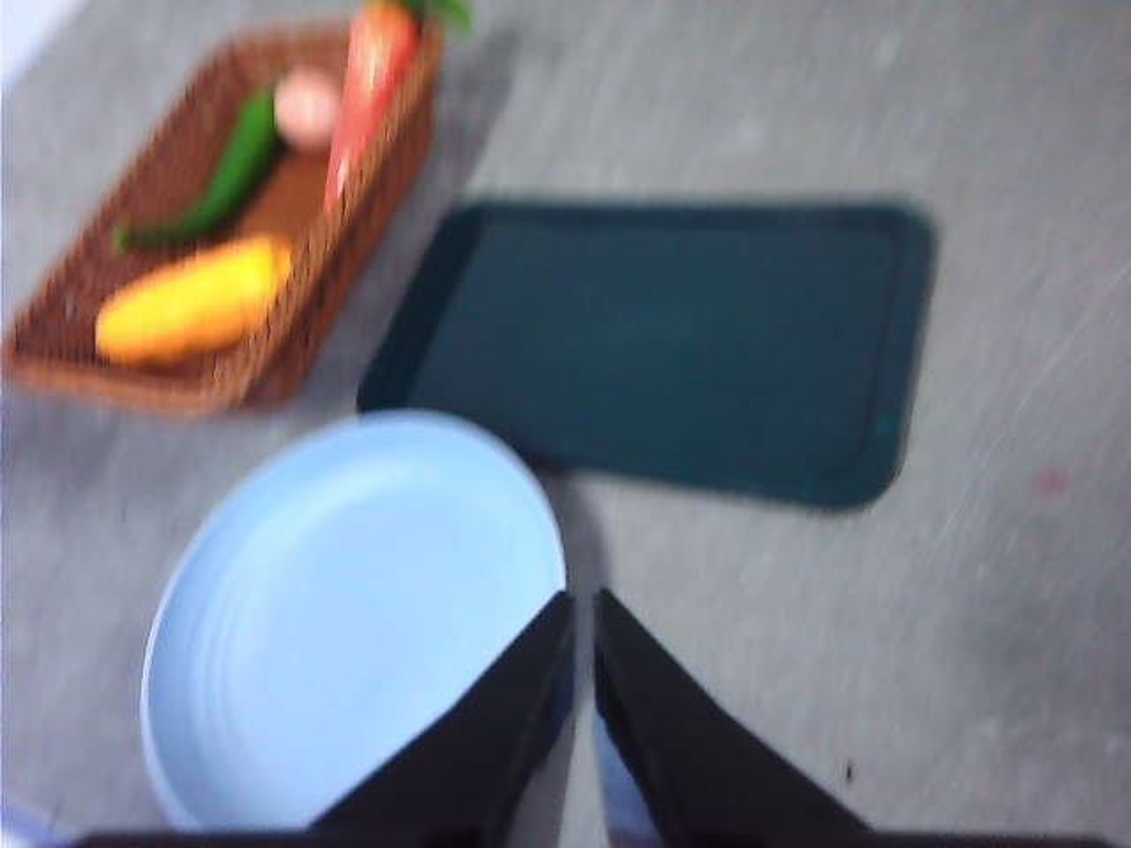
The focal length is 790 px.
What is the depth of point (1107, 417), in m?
0.303
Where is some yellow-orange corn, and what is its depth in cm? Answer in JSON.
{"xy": [193, 302], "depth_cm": 43.6}
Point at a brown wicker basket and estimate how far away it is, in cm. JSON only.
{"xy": [108, 380], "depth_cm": 40.1}
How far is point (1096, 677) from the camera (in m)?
0.263
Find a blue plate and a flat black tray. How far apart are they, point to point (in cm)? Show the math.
Blue plate: pixel (354, 610), depth ≈ 36.4 cm
Flat black tray: pixel (663, 347), depth ≈ 37.8 cm
Gap in the image plane ≈ 18.8 cm
Depth gap = 37.8 − 36.4 = 1.4 cm
Straight-line distance = √(gap in the image plane² + depth gap²) = √(18.8² + 1.4²) = 18.9 cm
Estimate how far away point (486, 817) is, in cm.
6.6
